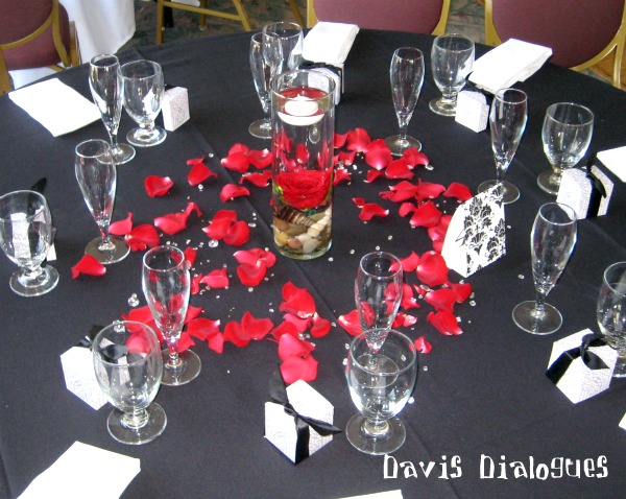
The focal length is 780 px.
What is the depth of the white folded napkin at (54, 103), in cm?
187.3
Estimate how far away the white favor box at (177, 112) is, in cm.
183.9
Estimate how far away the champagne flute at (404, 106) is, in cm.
173.1
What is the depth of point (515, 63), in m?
1.980
